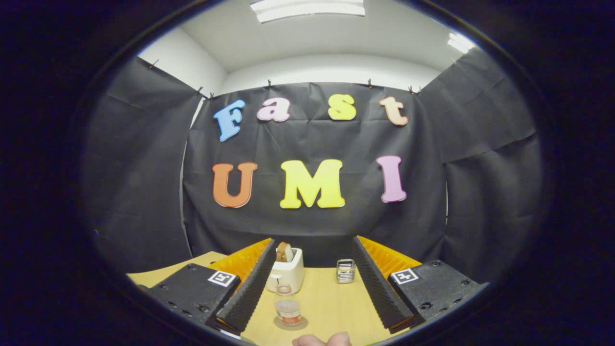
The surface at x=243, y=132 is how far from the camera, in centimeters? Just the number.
98.9
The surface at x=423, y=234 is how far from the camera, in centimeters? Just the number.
68.8
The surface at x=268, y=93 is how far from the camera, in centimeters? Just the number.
108.4
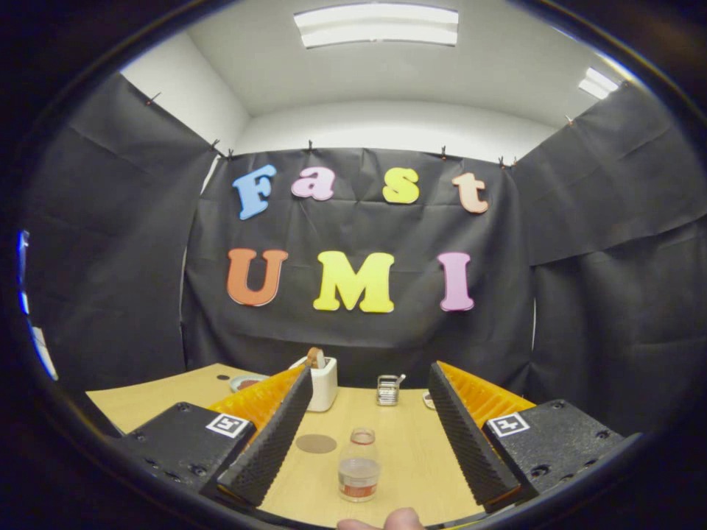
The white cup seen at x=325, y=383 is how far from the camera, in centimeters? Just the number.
61.3
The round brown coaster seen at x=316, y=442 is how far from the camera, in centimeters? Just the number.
39.6
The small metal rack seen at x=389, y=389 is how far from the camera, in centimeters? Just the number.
67.7
